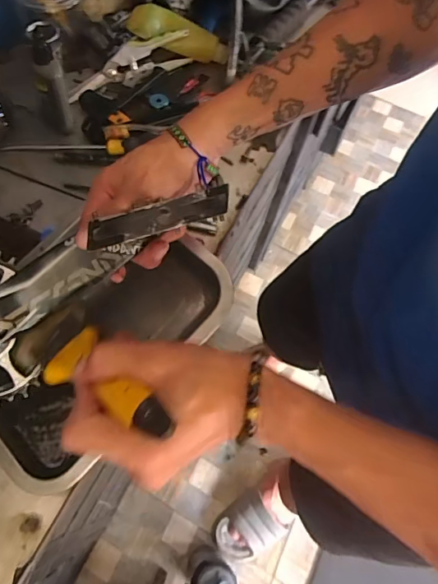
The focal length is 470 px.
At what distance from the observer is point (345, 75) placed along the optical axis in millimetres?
361

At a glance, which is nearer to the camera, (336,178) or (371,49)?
(371,49)

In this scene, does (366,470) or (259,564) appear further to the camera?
(259,564)

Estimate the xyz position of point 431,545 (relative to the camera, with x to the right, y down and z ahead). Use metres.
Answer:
(0.121, 0.142, 0.308)

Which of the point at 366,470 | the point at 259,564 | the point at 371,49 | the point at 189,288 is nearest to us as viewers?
the point at 366,470

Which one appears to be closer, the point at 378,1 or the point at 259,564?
the point at 378,1

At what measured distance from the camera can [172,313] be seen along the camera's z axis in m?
0.480

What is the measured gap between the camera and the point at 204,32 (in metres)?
0.632

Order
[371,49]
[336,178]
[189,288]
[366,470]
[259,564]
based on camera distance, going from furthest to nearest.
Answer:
[336,178], [259,564], [189,288], [371,49], [366,470]

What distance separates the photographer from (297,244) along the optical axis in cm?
158.0

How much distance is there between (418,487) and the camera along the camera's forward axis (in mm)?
309

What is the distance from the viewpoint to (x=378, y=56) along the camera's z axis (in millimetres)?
352

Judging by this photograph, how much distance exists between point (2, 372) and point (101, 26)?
495 mm

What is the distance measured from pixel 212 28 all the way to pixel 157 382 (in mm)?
604

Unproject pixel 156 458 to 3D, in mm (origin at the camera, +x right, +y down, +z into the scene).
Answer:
(-39, 98, 301)

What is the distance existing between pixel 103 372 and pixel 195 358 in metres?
0.062

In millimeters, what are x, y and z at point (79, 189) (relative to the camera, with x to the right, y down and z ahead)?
(-175, -129, 559)

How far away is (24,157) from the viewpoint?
0.569 metres

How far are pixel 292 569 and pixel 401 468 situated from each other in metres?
1.114

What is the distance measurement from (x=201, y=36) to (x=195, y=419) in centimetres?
55.2

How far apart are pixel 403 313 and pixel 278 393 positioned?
12.1 cm

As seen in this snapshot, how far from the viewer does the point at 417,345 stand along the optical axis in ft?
1.191

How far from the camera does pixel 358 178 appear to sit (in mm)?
1705
